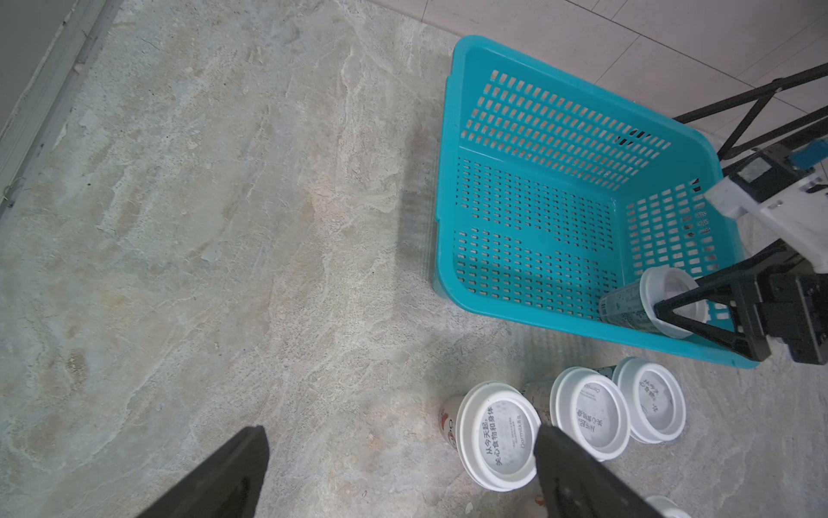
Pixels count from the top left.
> What does the arm have to do, in the gripper's frame, to bring its fingertips to the teal basket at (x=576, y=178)?
0.241m right / 0.012m up / 0.351m forward
> Would the gripper have to move left or right to meet the white-lidded yogurt cup at (x=490, y=421)?
Right
> What advance is still needed to bring the fingertips level with the white-lidded yogurt cup at (x=490, y=421)?
0.089m
